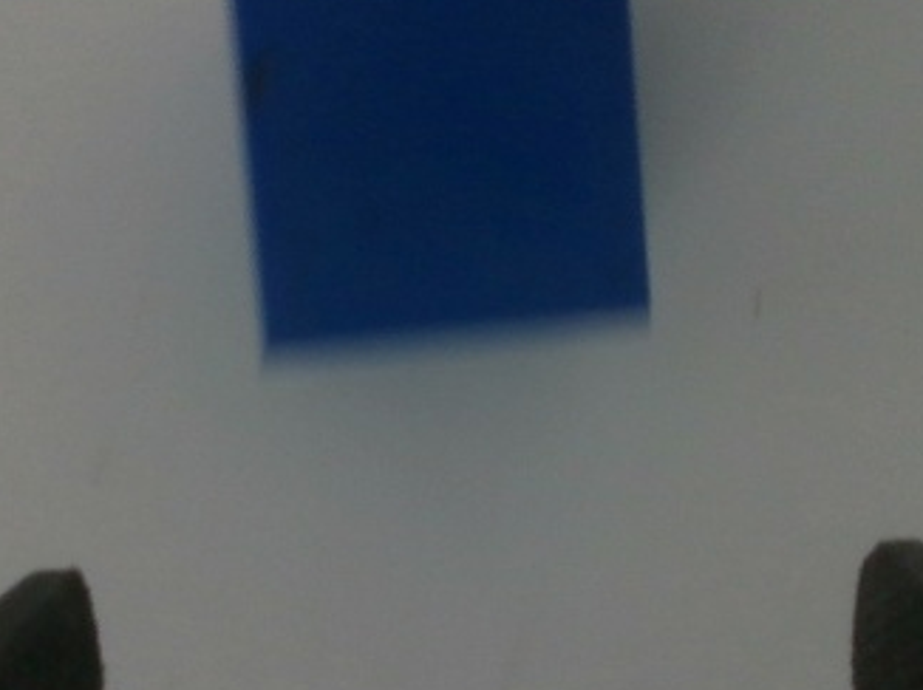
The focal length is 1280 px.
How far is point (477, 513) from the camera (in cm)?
22.0
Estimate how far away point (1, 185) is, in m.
0.21
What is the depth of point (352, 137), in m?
0.16
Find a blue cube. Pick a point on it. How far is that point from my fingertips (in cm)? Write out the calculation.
Where the fingertips would meet: at (498, 644), depth ~ 11.9 cm
Blue cube: at (434, 46), depth ~ 16.4 cm
Forward = object depth - fingertip depth = 16.4 - 11.9 = 4.5 cm
Right of the fingertips ~ -0.7 cm
Down from the fingertips ~ -6.6 cm
Total distance = sqrt(forward**2 + right**2 + down**2) = sqrt(4.5**2 + (-0.7)**2 + (-6.6)**2) = 8.0 cm
